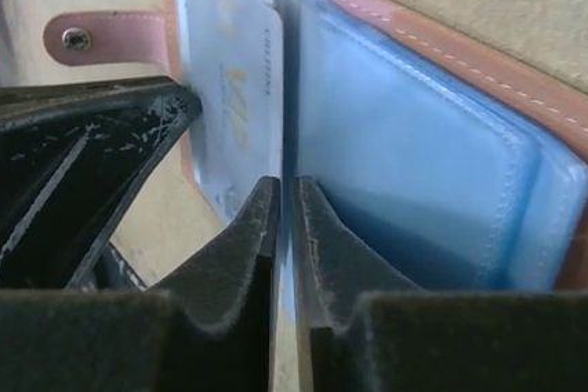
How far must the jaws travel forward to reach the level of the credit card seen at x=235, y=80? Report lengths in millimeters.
It's 32 mm.
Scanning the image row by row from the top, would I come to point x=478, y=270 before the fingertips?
No.
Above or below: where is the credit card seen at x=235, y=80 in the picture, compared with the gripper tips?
In the picture, the credit card seen at x=235, y=80 is above the gripper tips.
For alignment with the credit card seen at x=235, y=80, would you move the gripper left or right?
I'd say left.
